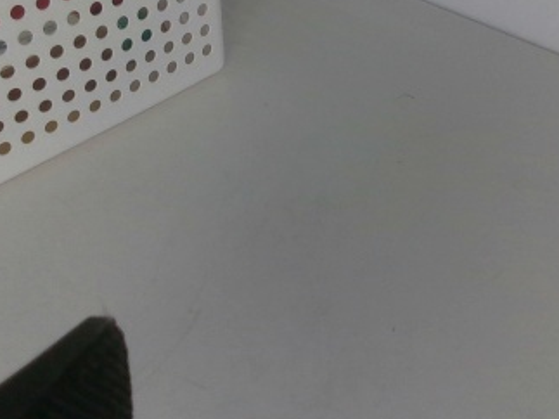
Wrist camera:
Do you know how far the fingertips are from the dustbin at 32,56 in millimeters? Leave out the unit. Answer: 393
